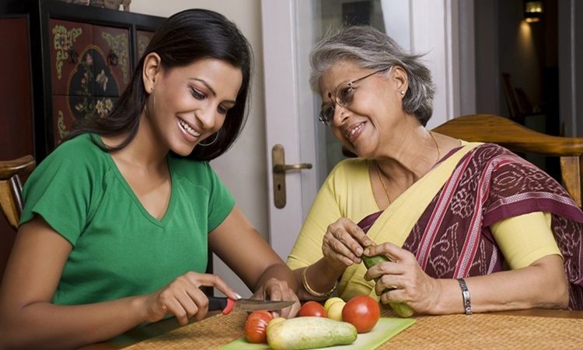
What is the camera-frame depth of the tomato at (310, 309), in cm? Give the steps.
Edges: (298, 312), (327, 313)
Actual span across the view ~ 5.4 cm
Apparent span = sqrt((327 - 298)**2 + (313 - 312)**2) = 29 px
Focal length ~ 770 px
Distance from the camera = focal length * actual span / apparent span = 770 * 5.4 / 29 = 143.4 cm
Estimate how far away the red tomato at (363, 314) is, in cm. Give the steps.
Edges: (341, 314), (380, 314)
Actual span across the view ~ 7.0 cm
Apparent span = 380 - 341 = 39 px
Distance from the camera = focal length * actual span / apparent span = 770 * 7.0 / 39 = 138.2 cm
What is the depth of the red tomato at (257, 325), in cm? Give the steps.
Edges: (258, 310), (258, 343)
Actual span across the view ~ 5.8 cm
Apparent span = 343 - 310 = 33 px
Distance from the camera = focal length * actual span / apparent span = 770 * 5.8 / 33 = 135.3 cm
